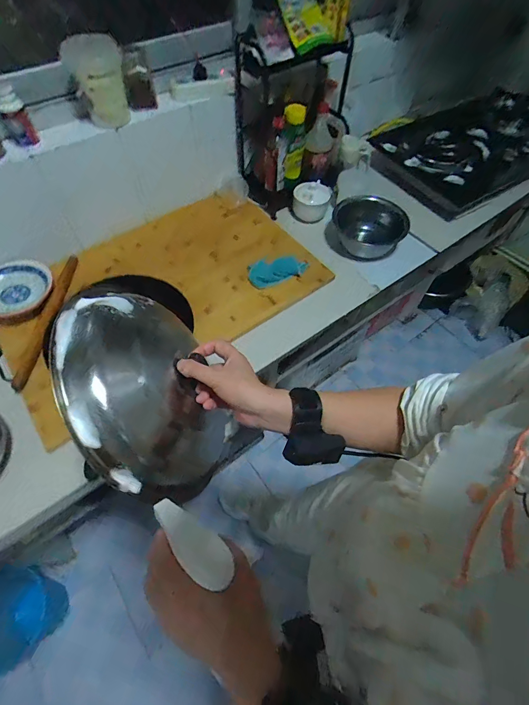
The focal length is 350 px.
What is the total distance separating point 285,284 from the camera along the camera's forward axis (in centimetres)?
93.4

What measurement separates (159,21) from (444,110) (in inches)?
40.91

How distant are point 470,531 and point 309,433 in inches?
8.10

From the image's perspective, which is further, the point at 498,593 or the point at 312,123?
the point at 312,123

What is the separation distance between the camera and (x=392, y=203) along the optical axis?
1.04 m

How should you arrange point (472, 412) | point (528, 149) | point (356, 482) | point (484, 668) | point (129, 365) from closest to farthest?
point (484, 668) < point (472, 412) < point (129, 365) < point (356, 482) < point (528, 149)

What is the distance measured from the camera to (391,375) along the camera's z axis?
1.72 m

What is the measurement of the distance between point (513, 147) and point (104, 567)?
2011 mm

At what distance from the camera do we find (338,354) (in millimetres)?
1648

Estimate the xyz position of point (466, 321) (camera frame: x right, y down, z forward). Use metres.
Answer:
(1.004, -0.154, 1.723)

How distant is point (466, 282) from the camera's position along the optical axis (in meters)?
1.99

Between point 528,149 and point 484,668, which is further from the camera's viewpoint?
point 528,149

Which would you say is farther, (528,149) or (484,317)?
(484,317)

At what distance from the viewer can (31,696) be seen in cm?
104.6

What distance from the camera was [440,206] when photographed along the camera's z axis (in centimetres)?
110.1

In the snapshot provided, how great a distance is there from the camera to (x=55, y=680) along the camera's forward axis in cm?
107.3

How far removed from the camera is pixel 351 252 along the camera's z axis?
1.00 metres

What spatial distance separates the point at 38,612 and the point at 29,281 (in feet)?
3.27

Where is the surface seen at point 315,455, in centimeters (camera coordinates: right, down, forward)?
(5.7, 11.6, 39.1)

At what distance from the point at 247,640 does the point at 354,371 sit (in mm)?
1458

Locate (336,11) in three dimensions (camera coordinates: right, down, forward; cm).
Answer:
(18.5, -87.1, 88.4)

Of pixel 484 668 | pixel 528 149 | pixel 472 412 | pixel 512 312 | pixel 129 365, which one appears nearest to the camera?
pixel 484 668

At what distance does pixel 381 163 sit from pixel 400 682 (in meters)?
1.28
